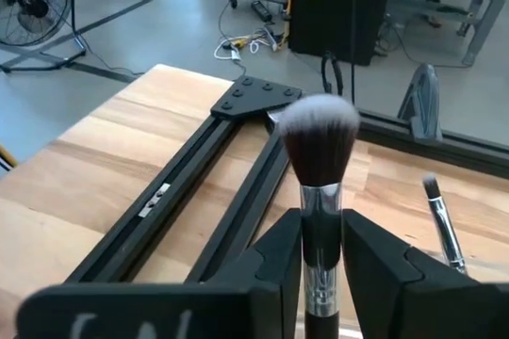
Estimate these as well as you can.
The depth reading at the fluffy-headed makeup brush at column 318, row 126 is 3 in.
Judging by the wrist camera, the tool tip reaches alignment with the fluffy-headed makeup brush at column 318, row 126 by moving up.
